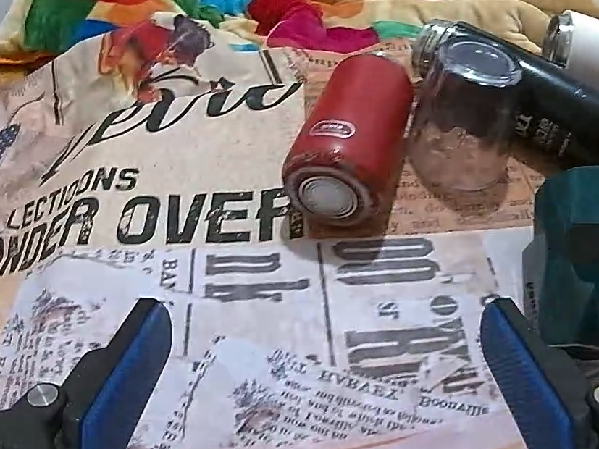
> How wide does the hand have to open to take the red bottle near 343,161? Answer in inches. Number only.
2.3
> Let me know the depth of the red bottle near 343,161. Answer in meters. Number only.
0.222
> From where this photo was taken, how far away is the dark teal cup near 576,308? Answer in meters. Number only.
0.173
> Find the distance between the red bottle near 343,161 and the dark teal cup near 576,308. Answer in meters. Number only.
0.134
